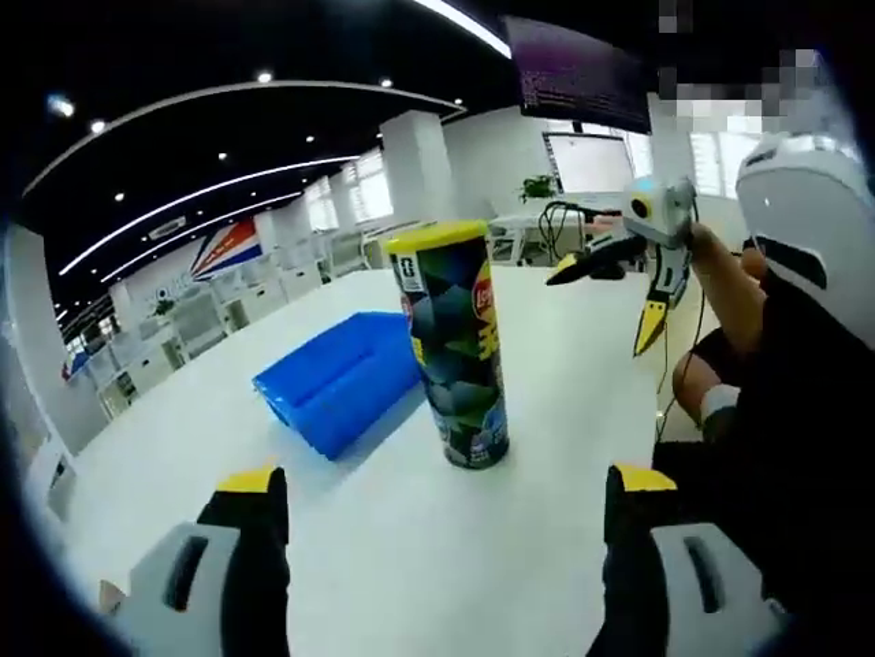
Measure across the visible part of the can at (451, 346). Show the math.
True span ≈ 6.1 cm
Edges: (414, 350), (499, 341)
Span in the image = √((499 − 414)² + (350 − 341)²) = 85 px
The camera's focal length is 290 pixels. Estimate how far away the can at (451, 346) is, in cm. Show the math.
Distance = focal length × true span ÷ span in the image = 290 × 6.1 ÷ 85 = 20.8 cm
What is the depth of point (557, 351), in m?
0.40
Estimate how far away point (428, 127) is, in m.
3.66
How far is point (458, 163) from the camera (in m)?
4.50
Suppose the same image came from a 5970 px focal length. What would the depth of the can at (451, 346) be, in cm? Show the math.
Distance = focal length × true span ÷ span in the image = 5970 × 6.1 ÷ 85 = 428.4 cm
